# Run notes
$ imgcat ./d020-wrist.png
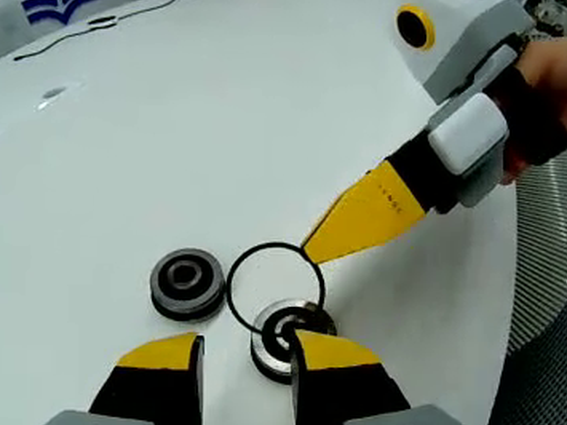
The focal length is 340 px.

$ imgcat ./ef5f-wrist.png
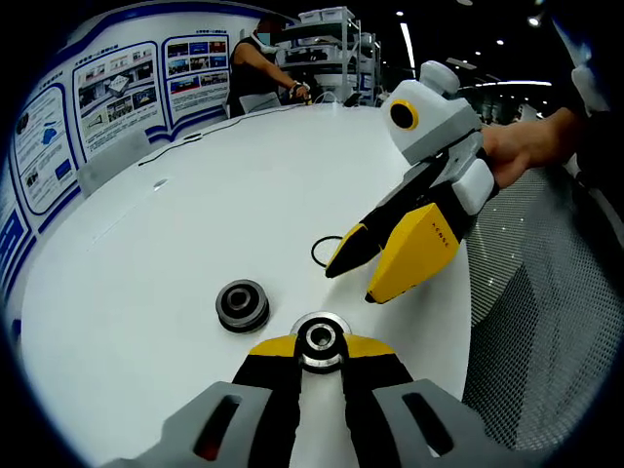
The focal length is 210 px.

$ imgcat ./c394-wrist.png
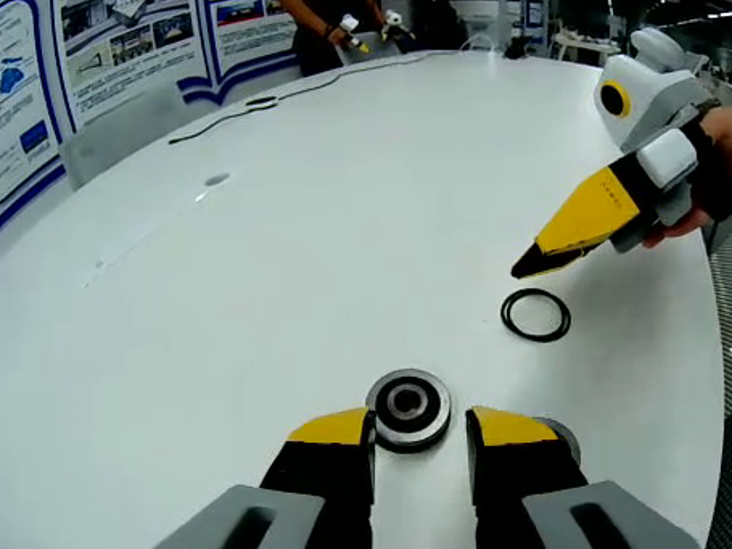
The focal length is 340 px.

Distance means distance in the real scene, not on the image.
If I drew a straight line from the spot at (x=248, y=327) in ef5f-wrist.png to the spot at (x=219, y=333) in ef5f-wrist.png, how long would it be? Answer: 3 cm
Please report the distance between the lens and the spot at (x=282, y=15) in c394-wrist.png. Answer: 191 cm
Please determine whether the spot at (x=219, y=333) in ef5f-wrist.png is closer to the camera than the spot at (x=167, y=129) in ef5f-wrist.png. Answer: Yes
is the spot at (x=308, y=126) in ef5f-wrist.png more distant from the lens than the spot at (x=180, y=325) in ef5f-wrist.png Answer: Yes
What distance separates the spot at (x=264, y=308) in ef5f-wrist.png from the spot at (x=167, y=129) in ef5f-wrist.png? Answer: 237 cm
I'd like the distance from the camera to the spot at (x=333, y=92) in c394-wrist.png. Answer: 81 cm
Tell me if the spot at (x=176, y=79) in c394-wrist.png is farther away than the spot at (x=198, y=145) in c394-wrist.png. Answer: Yes
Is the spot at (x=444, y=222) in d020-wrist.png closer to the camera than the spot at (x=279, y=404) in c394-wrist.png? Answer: No
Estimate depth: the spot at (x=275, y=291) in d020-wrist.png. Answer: 20 cm
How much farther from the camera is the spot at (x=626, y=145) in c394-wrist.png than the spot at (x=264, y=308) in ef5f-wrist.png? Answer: 3 cm
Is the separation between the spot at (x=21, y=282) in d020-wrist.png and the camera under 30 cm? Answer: Yes
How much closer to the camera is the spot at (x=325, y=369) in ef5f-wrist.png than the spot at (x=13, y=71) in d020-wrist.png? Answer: 42 cm
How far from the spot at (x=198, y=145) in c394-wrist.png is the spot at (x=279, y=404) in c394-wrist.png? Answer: 65 cm
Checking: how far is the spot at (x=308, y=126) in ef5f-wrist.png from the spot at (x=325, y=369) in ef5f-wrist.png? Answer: 74 cm
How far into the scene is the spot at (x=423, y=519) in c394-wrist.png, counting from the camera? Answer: 13 cm
